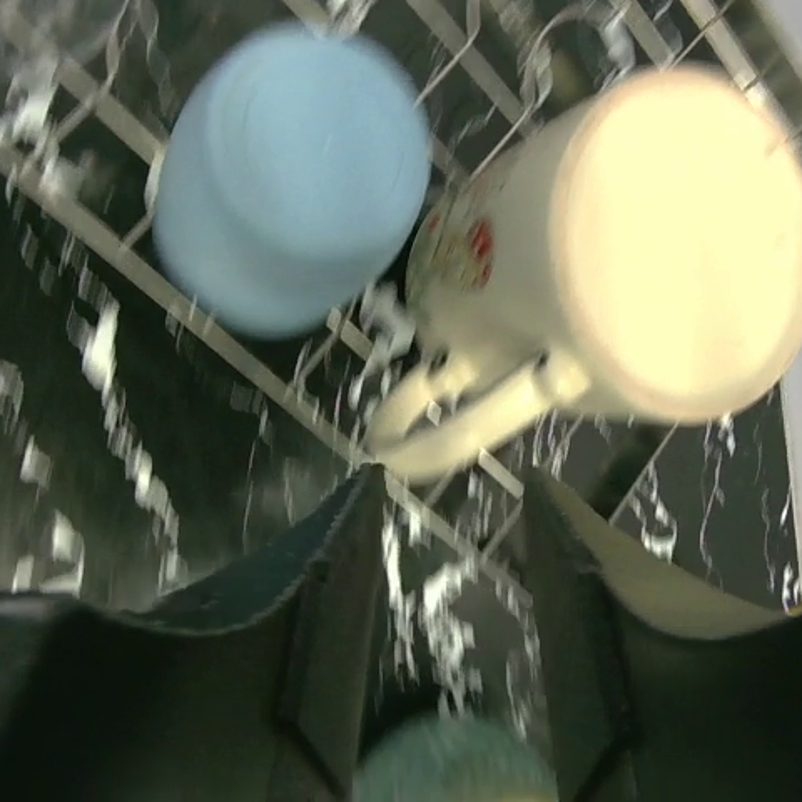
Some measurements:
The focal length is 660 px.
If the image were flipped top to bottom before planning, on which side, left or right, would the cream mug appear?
Right.
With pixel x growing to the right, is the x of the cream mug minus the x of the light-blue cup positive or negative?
Positive.
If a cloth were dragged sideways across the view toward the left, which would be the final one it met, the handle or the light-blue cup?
The light-blue cup.
